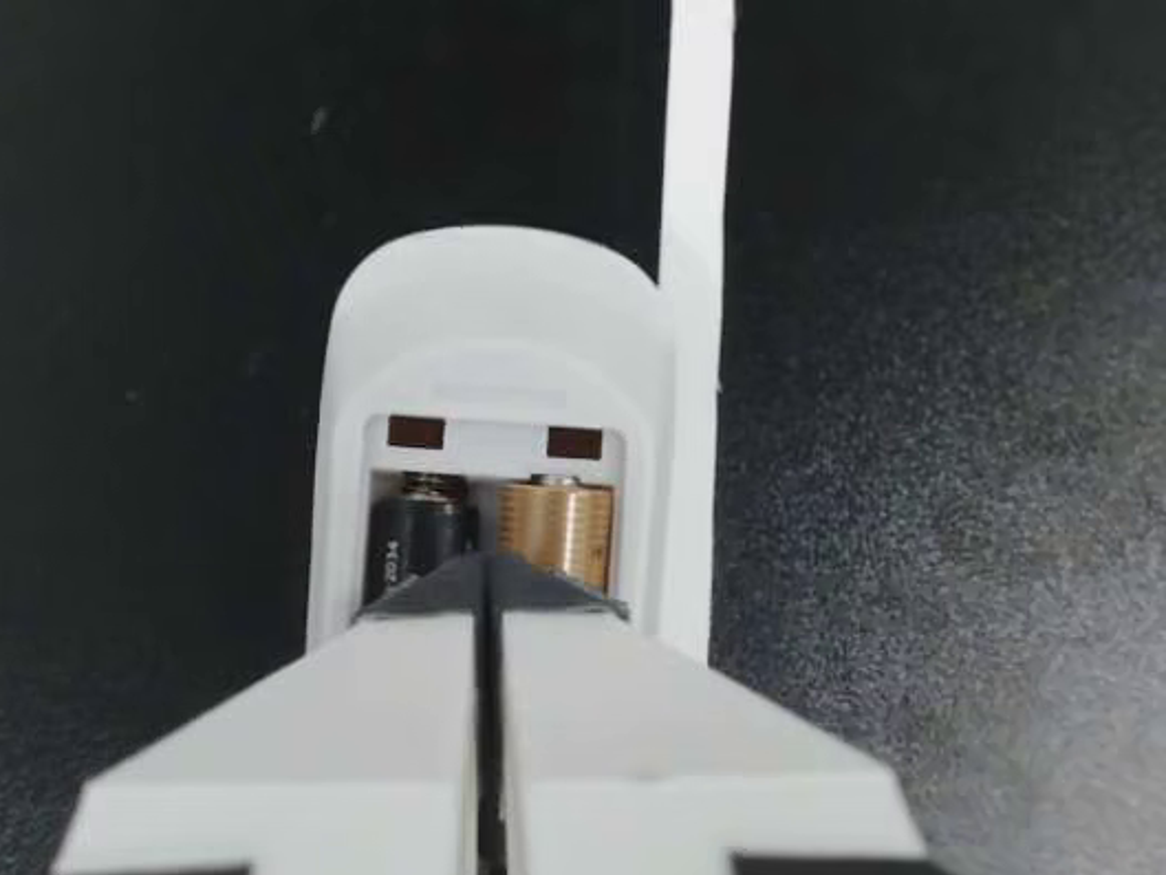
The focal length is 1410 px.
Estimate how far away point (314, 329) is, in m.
0.196
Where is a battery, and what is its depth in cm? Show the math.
Position in the image: (419, 527)
Opposite edges: (369, 538), (466, 538)
Apparent size = 466 - 369 = 97 px
Physical size ≈ 1.2 cm
Depth = focal length × physical size / apparent size = 1410 × 1.2 / 97 = 17.4 cm
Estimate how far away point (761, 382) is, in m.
0.196
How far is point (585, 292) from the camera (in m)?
0.181
